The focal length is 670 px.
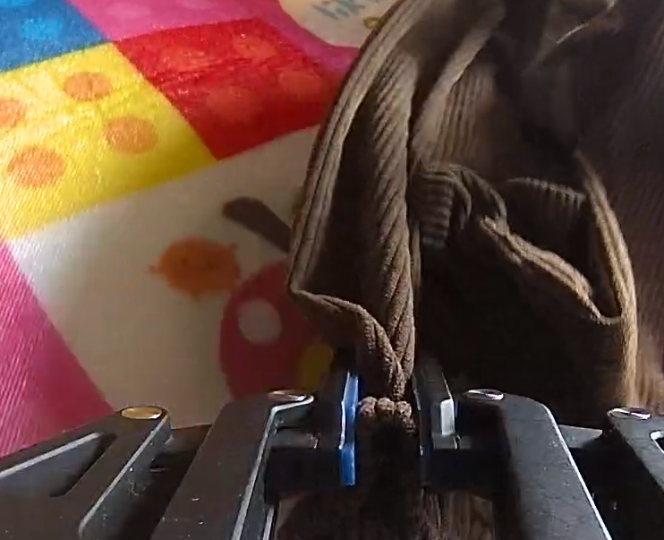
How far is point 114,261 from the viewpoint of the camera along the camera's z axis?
0.733 feet

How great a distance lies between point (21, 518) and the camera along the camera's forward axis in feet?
0.228

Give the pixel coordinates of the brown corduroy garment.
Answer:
[557,169]

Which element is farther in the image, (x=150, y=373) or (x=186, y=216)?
(x=186, y=216)

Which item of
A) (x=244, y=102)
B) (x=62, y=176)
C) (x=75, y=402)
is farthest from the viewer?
(x=244, y=102)

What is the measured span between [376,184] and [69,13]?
0.253 m

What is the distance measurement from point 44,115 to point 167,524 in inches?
9.40

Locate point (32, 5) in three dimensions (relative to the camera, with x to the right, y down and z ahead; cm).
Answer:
(-16.6, -13.9, 32.2)

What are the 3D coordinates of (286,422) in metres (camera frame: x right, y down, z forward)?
(-0.007, 0.024, 0.103)

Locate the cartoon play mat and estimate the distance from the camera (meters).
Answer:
(21, 115), 0.260 meters

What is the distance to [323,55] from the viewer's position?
1.197 ft

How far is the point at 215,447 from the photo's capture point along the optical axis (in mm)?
87

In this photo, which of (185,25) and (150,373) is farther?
(185,25)

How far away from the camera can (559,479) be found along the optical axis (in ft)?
0.255

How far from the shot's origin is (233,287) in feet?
0.755

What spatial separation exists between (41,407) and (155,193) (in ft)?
0.329

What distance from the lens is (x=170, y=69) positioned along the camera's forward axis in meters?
0.308

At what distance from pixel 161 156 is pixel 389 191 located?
0.139 meters

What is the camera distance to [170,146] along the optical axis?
271 millimetres
